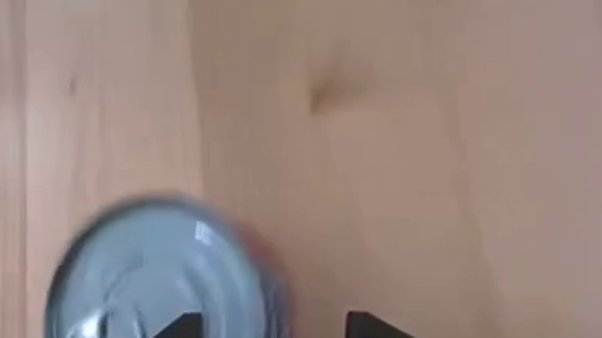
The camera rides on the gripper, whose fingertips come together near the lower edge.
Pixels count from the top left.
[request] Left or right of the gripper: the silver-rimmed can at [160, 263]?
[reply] left
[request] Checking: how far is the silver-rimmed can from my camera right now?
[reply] 17.7 cm
